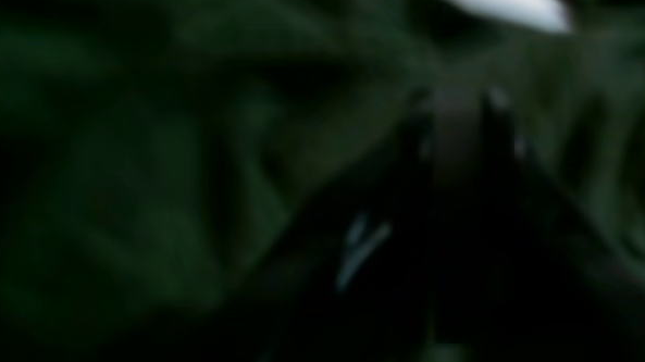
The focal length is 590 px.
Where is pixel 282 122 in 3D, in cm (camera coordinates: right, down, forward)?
(-1.0, -1.6, 16.9)

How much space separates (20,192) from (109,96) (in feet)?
0.095

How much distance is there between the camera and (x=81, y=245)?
0.149 m

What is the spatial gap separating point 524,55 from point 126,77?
123mm

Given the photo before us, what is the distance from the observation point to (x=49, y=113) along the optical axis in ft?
0.498

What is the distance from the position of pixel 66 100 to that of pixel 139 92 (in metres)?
0.015

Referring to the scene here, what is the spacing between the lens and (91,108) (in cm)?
15.5

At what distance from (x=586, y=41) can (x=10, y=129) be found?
0.176 metres

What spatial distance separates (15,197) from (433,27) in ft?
0.395

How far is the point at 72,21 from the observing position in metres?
0.157

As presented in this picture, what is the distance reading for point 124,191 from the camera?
15.4cm

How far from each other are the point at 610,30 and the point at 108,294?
0.186m

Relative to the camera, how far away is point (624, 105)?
0.667 feet

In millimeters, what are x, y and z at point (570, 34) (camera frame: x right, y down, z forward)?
(90, -54, 201)

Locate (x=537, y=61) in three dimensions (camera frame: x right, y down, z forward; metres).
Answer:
(0.075, -0.042, 0.197)

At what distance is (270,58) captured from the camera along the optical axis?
0.551 feet

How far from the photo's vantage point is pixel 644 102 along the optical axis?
8.09 inches

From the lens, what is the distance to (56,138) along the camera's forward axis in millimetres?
151
